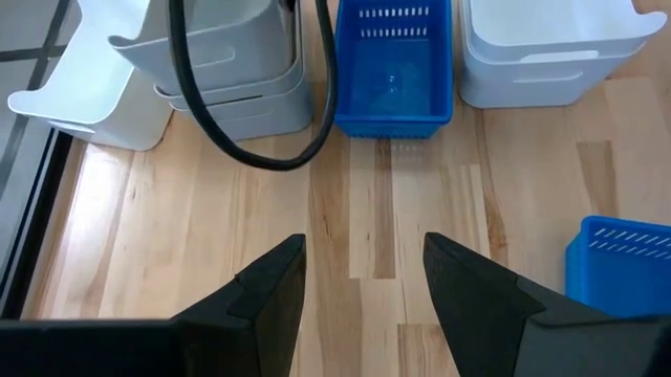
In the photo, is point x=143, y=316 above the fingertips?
No.
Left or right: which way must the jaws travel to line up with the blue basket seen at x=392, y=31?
From the hand's current position, the blue basket seen at x=392, y=31 is to the right.
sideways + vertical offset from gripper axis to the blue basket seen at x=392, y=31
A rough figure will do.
Aligning the claw with the blue basket seen at x=392, y=31 in the gripper frame takes 5 cm right and 10 cm up.
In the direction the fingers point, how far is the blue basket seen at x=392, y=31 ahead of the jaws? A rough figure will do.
The blue basket seen at x=392, y=31 lies ahead of the gripper tips, along the gripper axis, by 34 cm.
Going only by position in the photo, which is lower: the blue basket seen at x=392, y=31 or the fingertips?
The fingertips are lower in the photo.
